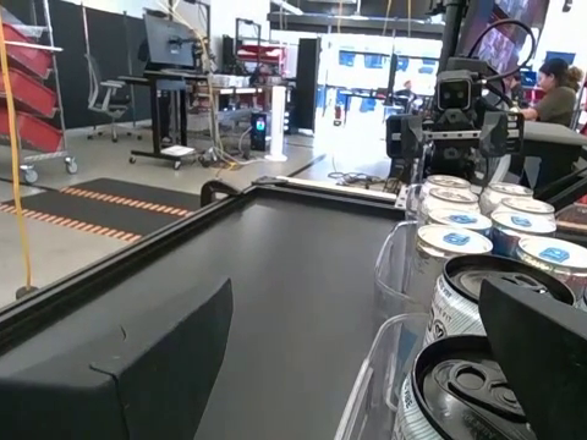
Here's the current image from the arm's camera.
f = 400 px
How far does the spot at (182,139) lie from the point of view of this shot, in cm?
526.9 centimeters, roughly.
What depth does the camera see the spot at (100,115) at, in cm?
It's roughly 543.4 centimeters from the lens.
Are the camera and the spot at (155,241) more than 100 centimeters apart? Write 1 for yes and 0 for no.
0
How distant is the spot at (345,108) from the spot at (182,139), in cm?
About 213.8 centimeters, straight-line.
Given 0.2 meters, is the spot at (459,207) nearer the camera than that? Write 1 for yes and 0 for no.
0
